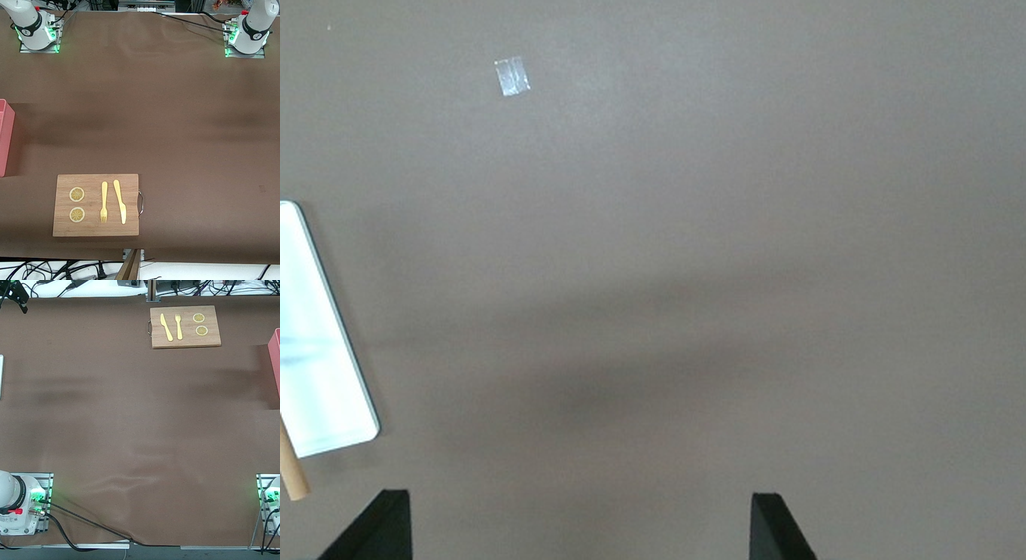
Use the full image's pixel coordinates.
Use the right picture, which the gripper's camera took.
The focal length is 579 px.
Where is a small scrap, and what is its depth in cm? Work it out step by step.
Pixel: (511, 76)
Edge pixels: (508, 59), (517, 94)
Size in pixels = sqrt((517 - 508)^2 + (94 - 59)^2) = 36 px
Real size: about 3.2 cm
Distance = focal length * real size / size in pixels = 579 * 3.2 / 36 = 51.5 cm
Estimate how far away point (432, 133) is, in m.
0.517
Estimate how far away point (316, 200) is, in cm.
52.6
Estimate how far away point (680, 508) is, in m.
0.597
